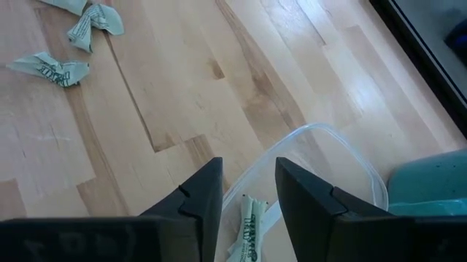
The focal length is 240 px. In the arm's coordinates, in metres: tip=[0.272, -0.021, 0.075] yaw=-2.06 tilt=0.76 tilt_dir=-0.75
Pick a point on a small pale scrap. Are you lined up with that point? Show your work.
Small pale scrap: at (66, 73)
Where the gripper would land, going straight down: (218, 192)
Gap right in the image ≈ -0.122 m
Gap up in the image ≈ 0.083 m
Image right, in the arm's axes = (cos(yaw), sin(yaw)) = (cos(-2.06), sin(-2.06)) = (-0.470, -0.883)
Image up, in the arm's axes = (-sin(yaw), cos(yaw)) = (0.883, -0.470)
Move = gap right · image right + gap up · image up = -0.122 · (-0.470, -0.883) + 0.083 · (0.883, -0.470) = (0.131, 0.069) m
New position = tip + move = (0.272, -0.021) + (0.131, 0.069) = (0.403, 0.048) m
Distance to move = √(0.131² + 0.069²) = 0.148 m
Lined up (within 0.02 m)? 0.148 ≥ 0.02, so no
